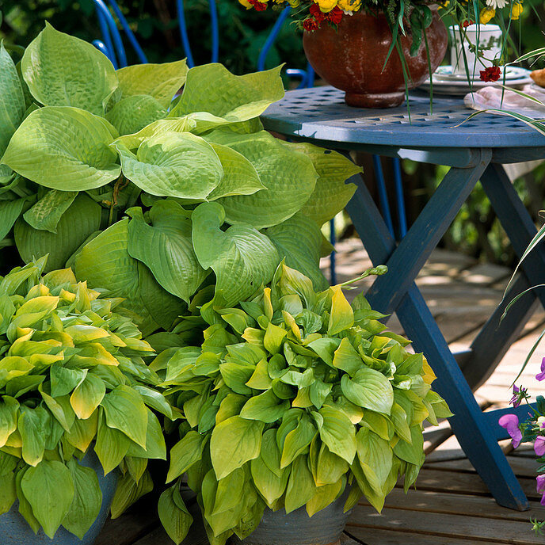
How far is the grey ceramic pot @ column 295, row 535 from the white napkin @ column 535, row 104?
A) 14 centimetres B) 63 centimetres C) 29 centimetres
B)
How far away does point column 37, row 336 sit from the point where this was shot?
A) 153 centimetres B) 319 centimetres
A)
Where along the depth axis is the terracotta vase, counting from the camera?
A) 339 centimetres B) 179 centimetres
B)
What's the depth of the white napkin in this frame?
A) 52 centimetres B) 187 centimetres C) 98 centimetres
B)
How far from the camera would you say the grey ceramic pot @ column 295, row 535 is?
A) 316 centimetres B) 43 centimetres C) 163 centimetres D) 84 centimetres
C)
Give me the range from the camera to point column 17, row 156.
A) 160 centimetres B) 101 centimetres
A)
